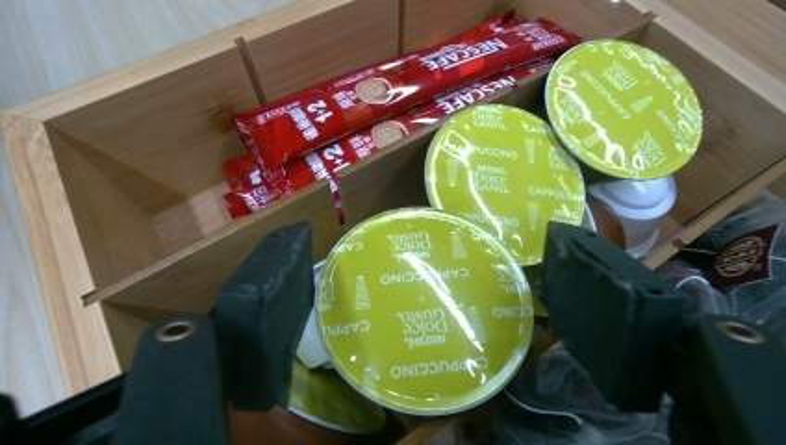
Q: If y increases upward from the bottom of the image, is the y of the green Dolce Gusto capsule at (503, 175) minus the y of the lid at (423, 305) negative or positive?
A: Positive.
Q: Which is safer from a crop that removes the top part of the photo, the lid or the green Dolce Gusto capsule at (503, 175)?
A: The lid.
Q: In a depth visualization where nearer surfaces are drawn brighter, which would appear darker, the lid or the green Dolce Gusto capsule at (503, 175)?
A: The green Dolce Gusto capsule.
